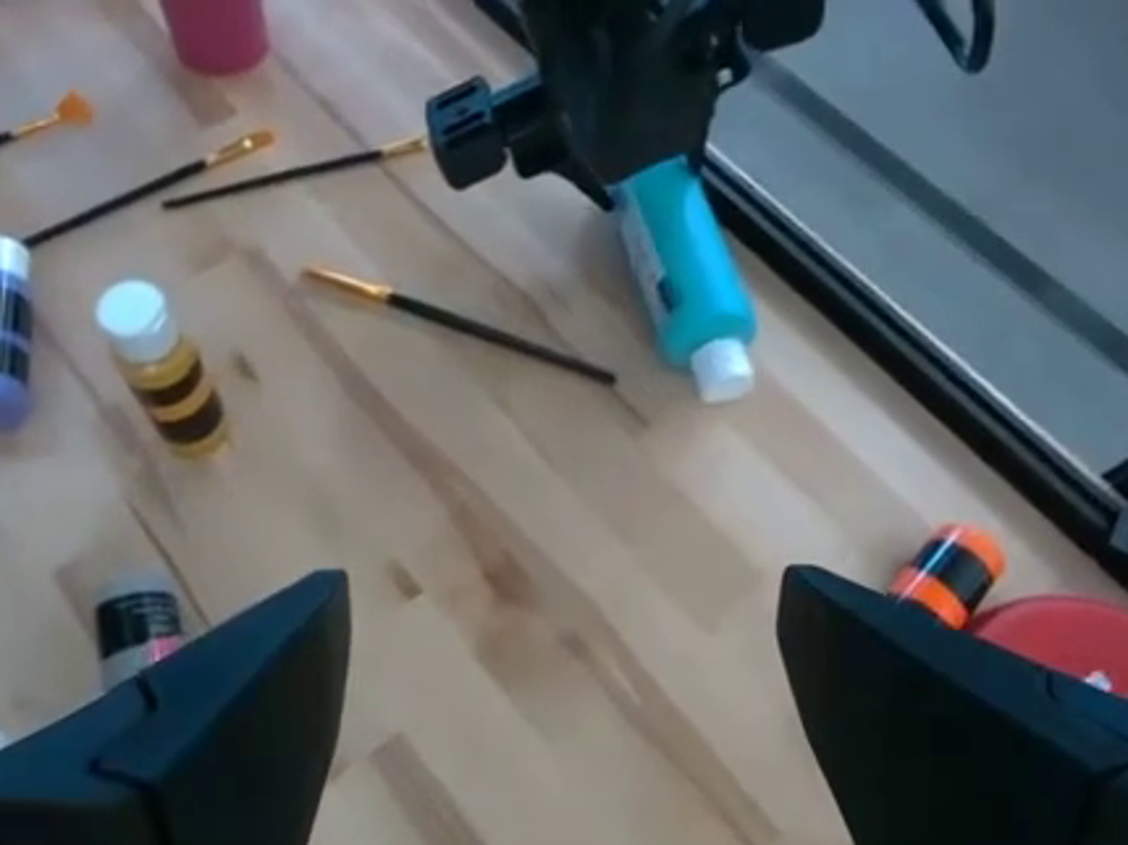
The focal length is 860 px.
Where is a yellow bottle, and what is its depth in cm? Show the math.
Position in the image: (156, 355)
Edges: (133, 387), (196, 349)
Apparent size = sqrt((196 - 133)**2 + (387 - 349)**2) = 74 px
Actual size ~ 3.0 cm
Distance = focal length * actual size / apparent size = 860 * 3.0 / 74 = 34.9 cm
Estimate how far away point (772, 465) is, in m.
0.433
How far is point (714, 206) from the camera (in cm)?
50.0
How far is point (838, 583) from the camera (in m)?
0.098
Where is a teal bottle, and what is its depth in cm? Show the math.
Position in the image: (680, 258)
Edges: (642, 299), (734, 268)
Apparent size = sqrt((734 - 642)**2 + (299 - 268)**2) = 97 px
Actual size ~ 4.9 cm
Distance = focal length * actual size / apparent size = 860 * 4.9 / 97 = 43.4 cm
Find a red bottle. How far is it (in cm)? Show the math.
Position in the image: (221, 43)
Edges: (171, 38), (266, 38)
Apparent size = 266 - 171 = 95 px
Actual size ~ 5.7 cm
Distance = focal length * actual size / apparent size = 860 * 5.7 / 95 = 51.6 cm
